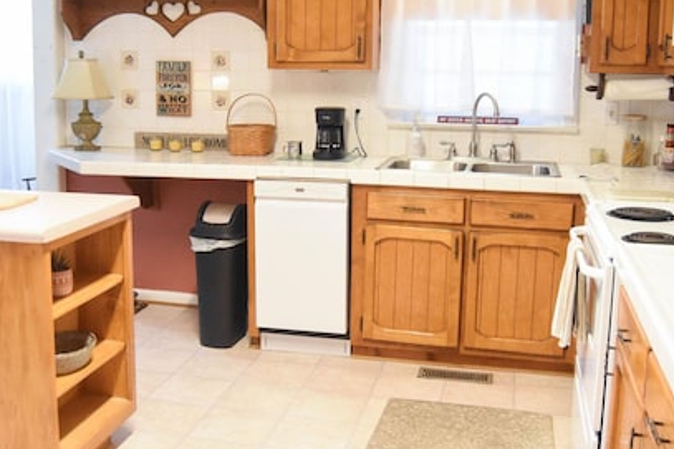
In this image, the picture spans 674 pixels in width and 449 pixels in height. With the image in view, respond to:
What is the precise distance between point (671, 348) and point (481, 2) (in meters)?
2.96

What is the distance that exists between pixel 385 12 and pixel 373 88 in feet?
1.30

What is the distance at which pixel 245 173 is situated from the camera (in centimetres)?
391

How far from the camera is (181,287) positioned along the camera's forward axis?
480 cm

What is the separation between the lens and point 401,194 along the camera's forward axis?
3.80 metres

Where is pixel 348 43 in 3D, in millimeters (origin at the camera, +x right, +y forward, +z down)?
(56, 3979, -881)

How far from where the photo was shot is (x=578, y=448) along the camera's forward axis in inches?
115

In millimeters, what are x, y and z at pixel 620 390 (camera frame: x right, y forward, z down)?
(734, 2190, 429)

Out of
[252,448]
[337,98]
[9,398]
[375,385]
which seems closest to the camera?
[9,398]

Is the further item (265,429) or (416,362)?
(416,362)

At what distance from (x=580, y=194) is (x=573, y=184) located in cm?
5

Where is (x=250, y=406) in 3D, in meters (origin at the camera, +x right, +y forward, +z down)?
(-0.36, 3.45, 0.76)

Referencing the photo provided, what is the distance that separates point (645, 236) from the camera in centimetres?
234

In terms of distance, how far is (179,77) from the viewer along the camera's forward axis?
180 inches

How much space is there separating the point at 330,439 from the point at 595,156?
1.98 m

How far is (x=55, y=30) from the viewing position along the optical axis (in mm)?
4600

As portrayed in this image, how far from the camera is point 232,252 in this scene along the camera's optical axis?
403 cm

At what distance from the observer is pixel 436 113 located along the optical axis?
4.29 meters

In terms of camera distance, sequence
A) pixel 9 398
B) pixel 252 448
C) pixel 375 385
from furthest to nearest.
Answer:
pixel 375 385 → pixel 252 448 → pixel 9 398

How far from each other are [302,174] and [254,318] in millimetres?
770

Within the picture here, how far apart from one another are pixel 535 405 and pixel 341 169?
1.33m

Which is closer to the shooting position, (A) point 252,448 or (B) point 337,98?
(A) point 252,448

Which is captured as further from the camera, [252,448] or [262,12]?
[262,12]
